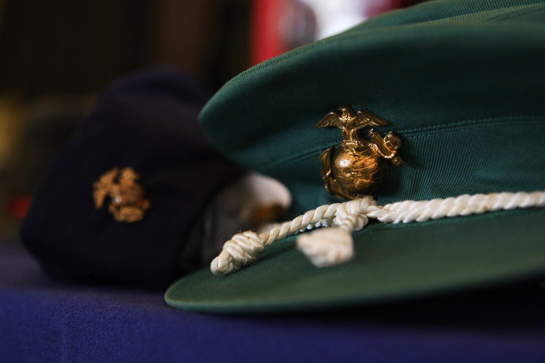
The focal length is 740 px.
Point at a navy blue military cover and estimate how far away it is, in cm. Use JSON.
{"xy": [166, 180], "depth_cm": 47.7}
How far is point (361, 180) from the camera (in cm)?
36.0
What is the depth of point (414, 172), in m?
0.362
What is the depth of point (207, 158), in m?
0.512
